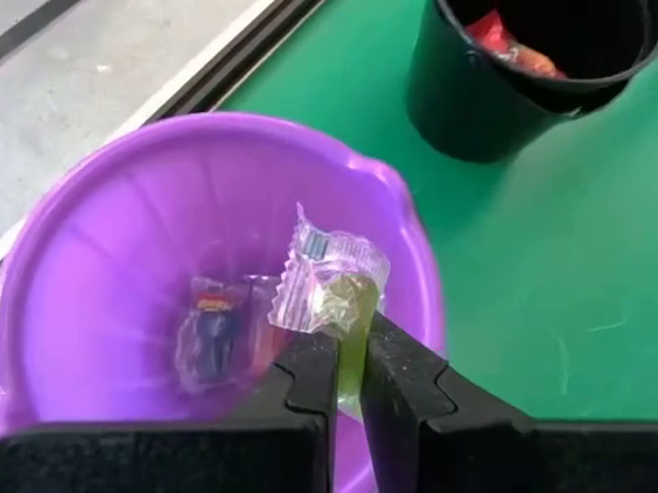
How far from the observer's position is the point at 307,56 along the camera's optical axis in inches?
14.69

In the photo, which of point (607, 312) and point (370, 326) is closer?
point (370, 326)

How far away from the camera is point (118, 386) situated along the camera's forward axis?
0.218 meters

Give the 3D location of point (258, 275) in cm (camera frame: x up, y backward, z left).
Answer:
(-1.9, -29.0, 4.7)

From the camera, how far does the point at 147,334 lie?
26.1 centimetres

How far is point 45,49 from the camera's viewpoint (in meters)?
1.324

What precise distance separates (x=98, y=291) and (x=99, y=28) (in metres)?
1.501

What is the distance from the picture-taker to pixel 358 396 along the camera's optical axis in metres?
0.094

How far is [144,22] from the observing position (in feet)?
4.568

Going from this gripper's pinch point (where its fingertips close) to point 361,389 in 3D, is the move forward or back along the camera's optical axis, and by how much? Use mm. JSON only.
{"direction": "back", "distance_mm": 19}

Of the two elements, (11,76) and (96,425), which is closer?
(96,425)

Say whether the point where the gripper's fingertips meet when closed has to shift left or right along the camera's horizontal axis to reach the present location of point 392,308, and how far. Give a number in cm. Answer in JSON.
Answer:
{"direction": "right", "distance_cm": 2.2}

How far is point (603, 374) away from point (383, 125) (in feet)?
0.788

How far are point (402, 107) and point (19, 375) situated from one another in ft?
1.044

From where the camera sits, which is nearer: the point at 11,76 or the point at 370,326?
the point at 370,326

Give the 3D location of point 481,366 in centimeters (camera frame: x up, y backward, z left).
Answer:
(-8.1, -30.3, -10.3)

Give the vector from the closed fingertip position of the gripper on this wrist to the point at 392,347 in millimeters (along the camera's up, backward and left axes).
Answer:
(1, 27, -7)

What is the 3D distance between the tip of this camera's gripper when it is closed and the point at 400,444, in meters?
0.044

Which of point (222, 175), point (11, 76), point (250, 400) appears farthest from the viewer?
point (11, 76)

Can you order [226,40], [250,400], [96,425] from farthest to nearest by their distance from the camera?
[226,40] → [250,400] → [96,425]

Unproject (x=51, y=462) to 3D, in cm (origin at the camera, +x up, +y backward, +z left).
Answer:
(-1.7, -3.4, 2.2)

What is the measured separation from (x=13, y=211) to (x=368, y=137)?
117.8 cm

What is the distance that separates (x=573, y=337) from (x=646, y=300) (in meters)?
0.067

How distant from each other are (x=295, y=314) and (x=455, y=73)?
0.744 feet

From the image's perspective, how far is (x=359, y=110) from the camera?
1.185 feet

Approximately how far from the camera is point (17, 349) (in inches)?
5.97

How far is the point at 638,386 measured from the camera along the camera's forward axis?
1.021ft
